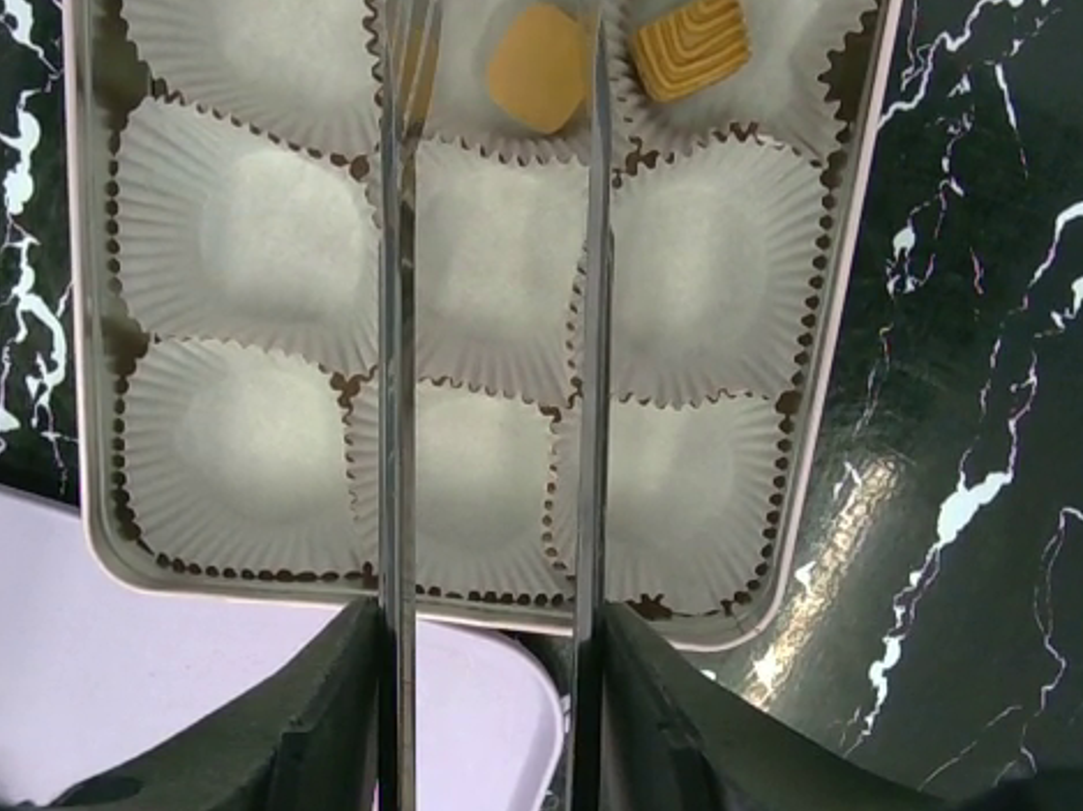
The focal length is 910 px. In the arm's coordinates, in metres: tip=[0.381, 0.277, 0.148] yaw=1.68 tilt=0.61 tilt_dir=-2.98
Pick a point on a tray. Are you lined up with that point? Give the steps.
Tray: at (107, 77)
Where the gripper would land if it went straight down: (508, 460)
Error right in the picture ~ -0.094 m
Error up in the picture ~ 0.100 m
Picture right, in the arm's axes = (cos(yaw), sin(yaw)) = (cos(1.68), sin(1.68)) = (-0.109, 0.994)
Picture up, in the arm's axes = (-sin(yaw), cos(yaw)) = (-0.994, -0.109)
Move = error right * picture right + error up * picture up = -0.094 * (-0.109, 0.994) + 0.100 * (-0.994, -0.109) = (-0.089, -0.104) m
New position = tip + move = (0.381, 0.277) + (-0.089, -0.104) = (0.292, 0.173) m
Distance to move = sqrt((-0.089)**2 + (-0.104)**2) = 0.137 m
Lined up (within 0.02 m)? 0.137 >= 0.02, so no
